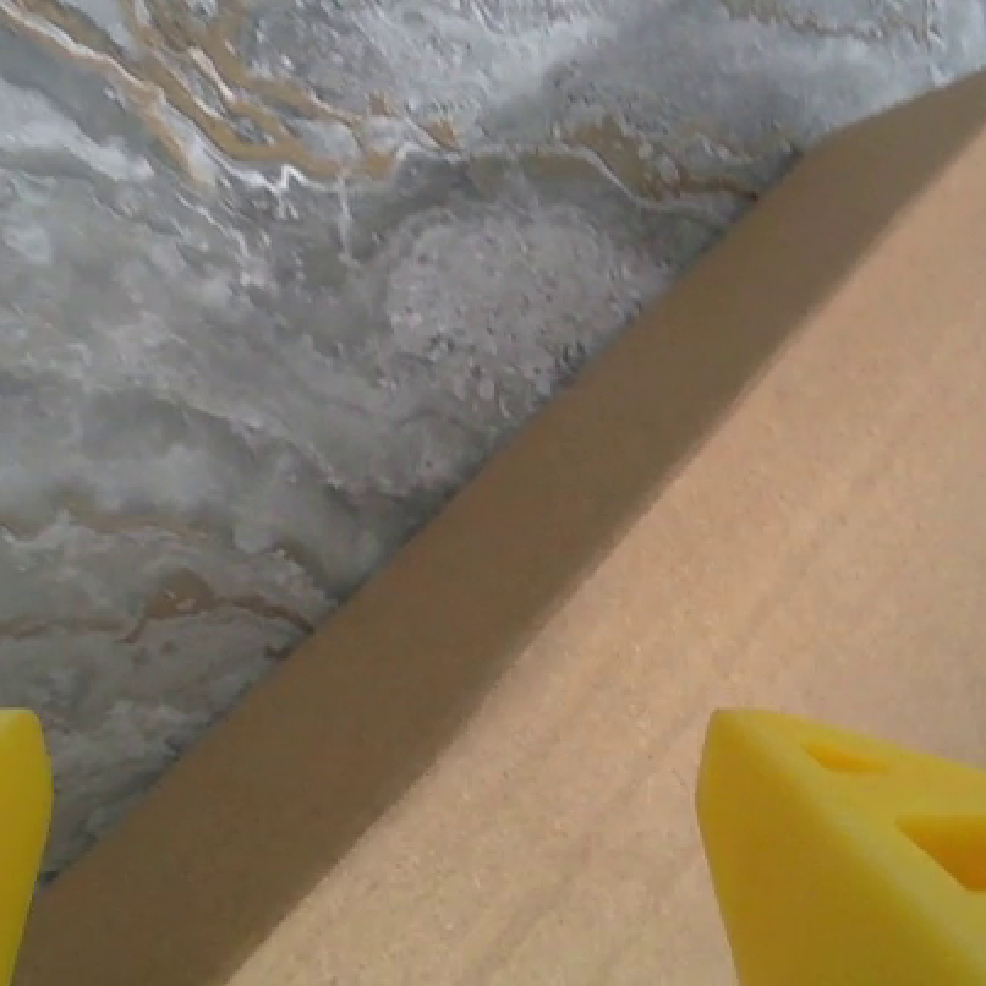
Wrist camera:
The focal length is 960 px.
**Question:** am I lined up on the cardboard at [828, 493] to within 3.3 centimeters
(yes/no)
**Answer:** No

